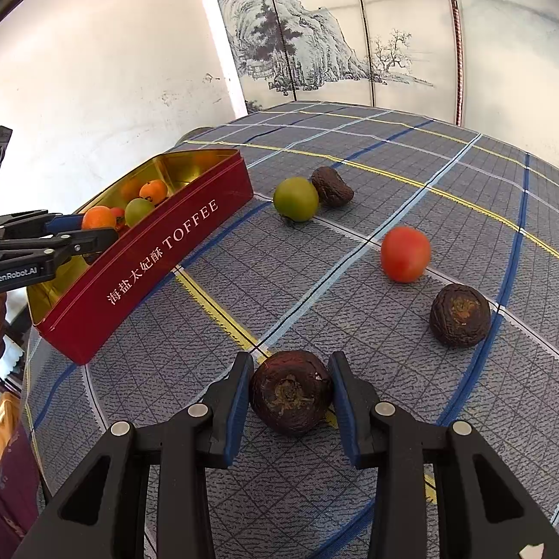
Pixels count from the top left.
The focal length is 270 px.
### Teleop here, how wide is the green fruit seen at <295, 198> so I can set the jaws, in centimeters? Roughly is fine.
Approximately 4 cm.

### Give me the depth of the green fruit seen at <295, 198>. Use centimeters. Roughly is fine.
The depth is 19 cm.

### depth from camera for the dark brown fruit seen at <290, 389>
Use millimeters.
Estimated at 99 mm.

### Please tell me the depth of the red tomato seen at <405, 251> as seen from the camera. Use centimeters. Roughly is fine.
I'd say 14 cm.

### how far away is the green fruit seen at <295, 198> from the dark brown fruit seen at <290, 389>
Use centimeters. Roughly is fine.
~14 cm

